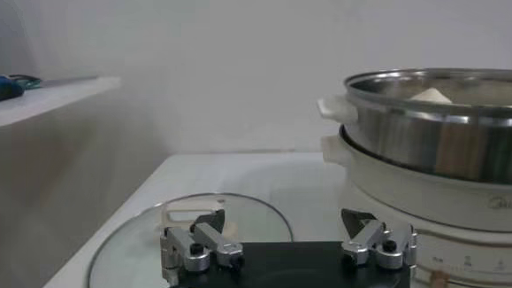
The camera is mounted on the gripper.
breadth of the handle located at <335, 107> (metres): 0.048
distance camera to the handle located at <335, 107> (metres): 0.371
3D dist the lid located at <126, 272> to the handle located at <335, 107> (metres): 0.348
